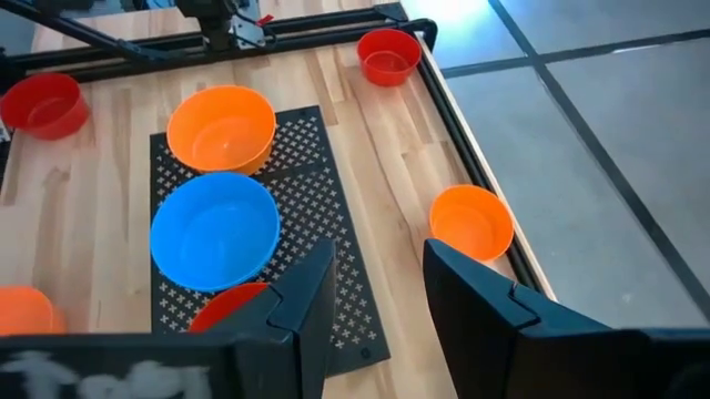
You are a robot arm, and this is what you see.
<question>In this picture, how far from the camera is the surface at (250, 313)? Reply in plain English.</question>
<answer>I'd estimate 6.4 centimetres.</answer>
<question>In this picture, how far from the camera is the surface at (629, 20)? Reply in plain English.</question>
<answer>I'd estimate 217.4 centimetres.</answer>
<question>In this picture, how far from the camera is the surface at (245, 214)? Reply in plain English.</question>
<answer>I'd estimate 38.2 centimetres.</answer>
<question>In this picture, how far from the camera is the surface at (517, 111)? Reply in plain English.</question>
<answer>I'd estimate 178.4 centimetres.</answer>
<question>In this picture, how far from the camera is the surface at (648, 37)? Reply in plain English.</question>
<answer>I'd estimate 210.2 centimetres.</answer>
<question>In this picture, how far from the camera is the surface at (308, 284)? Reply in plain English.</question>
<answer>I'd estimate 7.6 centimetres.</answer>
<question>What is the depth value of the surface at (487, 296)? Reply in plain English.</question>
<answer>Depth: 7.2 centimetres.</answer>
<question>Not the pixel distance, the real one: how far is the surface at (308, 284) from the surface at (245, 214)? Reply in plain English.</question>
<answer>About 32.3 centimetres, straight-line.</answer>
